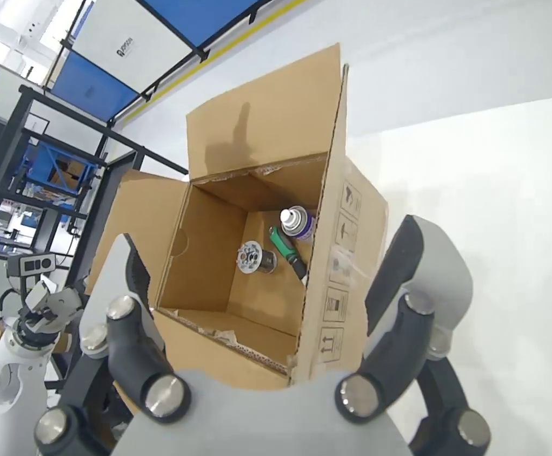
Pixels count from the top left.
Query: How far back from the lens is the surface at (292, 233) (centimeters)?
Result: 41.4 centimeters
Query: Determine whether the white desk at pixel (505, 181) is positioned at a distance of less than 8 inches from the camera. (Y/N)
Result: N
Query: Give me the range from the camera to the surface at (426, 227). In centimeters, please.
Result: 8.6 centimeters
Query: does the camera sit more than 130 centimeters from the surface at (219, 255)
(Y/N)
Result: N
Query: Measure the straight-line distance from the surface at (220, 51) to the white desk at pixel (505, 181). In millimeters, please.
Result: 2884 millimeters
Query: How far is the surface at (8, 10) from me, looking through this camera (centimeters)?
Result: 322.3 centimeters
